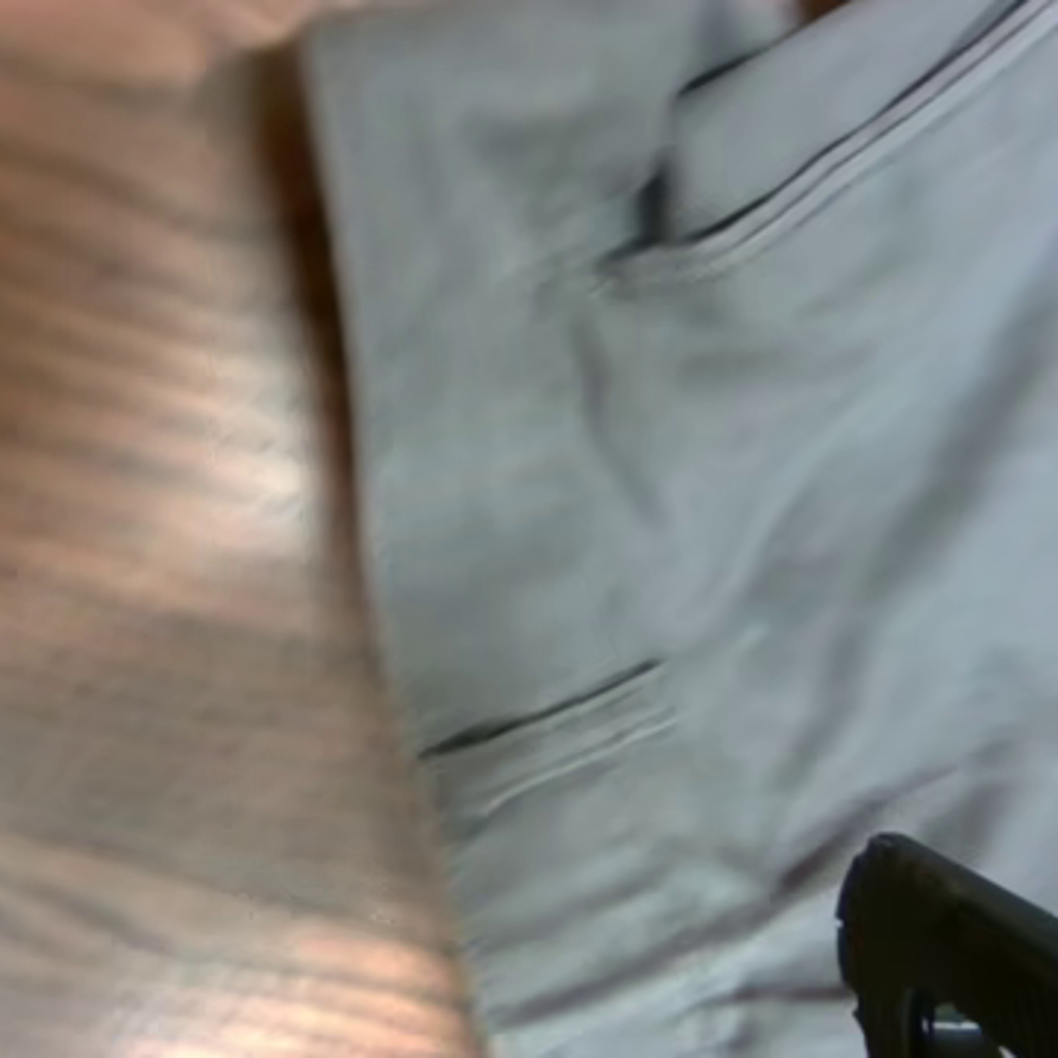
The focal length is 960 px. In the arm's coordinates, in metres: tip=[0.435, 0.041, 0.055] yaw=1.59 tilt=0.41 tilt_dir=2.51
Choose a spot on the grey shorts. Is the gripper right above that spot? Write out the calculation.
Grey shorts: at (841, 298)
Going straight down, the gripper lands at: (291, 689)
Offset right in the picture ≈ 0.096 m
Offset up in the picture ≈ 0.066 m
Picture right, in the arm's axes = (cos(yaw), sin(yaw)) = (cos(1.59), sin(1.59)) = (-0.019, 1.000)
Picture up, in the arm's axes = (-sin(yaw), cos(yaw)) = (-1.000, -0.019)
Move = offset right * picture right + offset up * picture up = 0.096 * (-0.019, 1.000) + 0.066 * (-1.000, -0.019) = (-0.068, 0.095) m
Target = tip + move = (0.435, 0.041) + (-0.068, 0.095) = (0.367, 0.136) m
Length of the move = sqrt((-0.068)^2 + 0.095^2) = 0.117 m
Lined up (within 0.02 m)? 0.117 >= 0.02, so no
